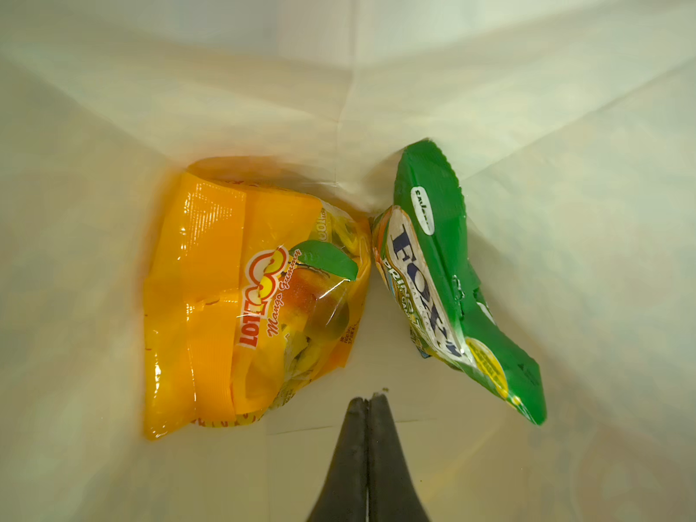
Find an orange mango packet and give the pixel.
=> column 254, row 298
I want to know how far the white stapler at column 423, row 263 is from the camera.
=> I can't tell, because I don't see any white stapler.
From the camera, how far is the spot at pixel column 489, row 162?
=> 13.4 cm
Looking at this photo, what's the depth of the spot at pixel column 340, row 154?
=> 14.1 cm
